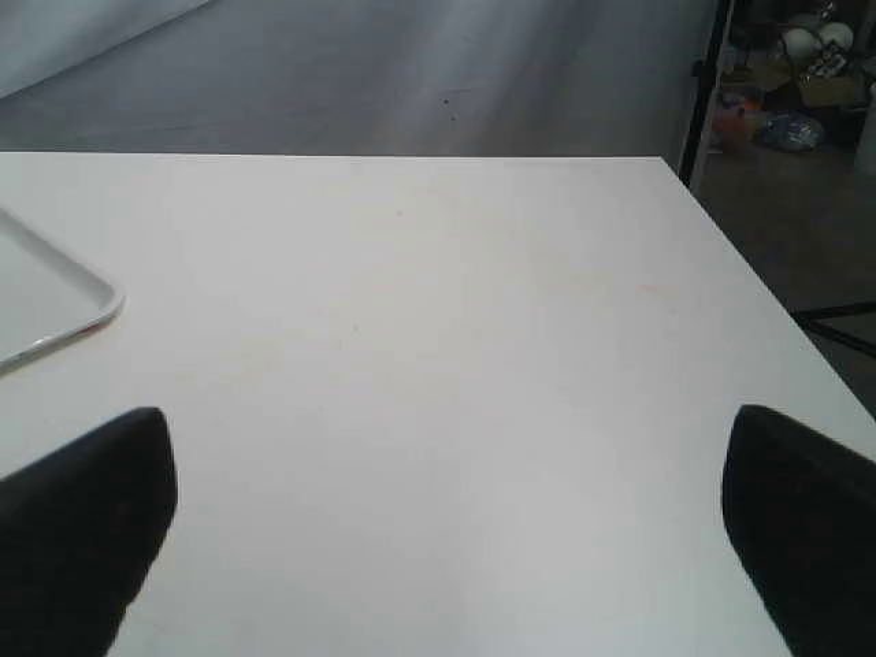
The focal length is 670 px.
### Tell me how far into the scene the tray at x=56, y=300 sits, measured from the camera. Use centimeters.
Approximately 46.3 centimetres.

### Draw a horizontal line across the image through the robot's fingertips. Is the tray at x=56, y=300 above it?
Yes.

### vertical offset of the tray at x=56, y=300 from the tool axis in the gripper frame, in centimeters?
You'd move 8.8 centimetres down.

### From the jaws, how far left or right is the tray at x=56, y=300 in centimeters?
Roughly 25.6 centimetres left for the tray at x=56, y=300.

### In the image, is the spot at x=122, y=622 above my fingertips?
No.

